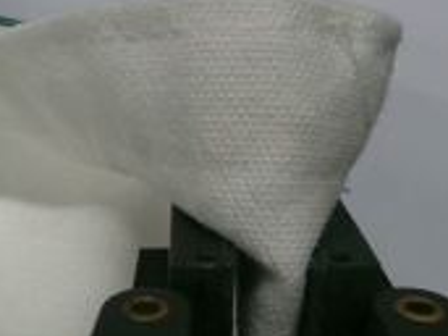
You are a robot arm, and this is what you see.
How far away does the cloth at 260,169 sit from the point where this was shot in mm?
Answer: 83 mm
Estimate how far from the lens pixel 77,193 is. Answer in mm.
Answer: 201 mm
Who is nearer to the camera, pixel 439,203 or pixel 166,98?
Answer: pixel 166,98
Estimate the real-world distance between pixel 166,98 and the cloth at 260,169. Answer in mm.
Answer: 18 mm
Is the camera more than 46 mm away from pixel 255,134? Write 1 for yes and 0 for no.
Answer: 1
Could you estimate how far pixel 184,50 is from the camera in mm?
Answer: 83 mm
How much distance separates the camera from pixel 302,229 in mm?
Answer: 84 mm
Camera distance of pixel 263,308 in mm?
Answer: 86 mm
